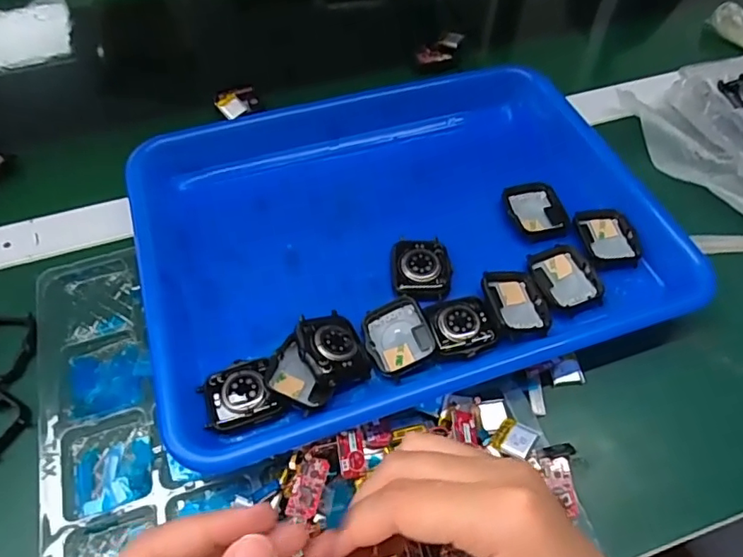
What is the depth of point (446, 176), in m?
0.349
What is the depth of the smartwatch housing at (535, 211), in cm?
36.7
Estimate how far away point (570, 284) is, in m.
0.337
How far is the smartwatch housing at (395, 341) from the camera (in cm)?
31.1
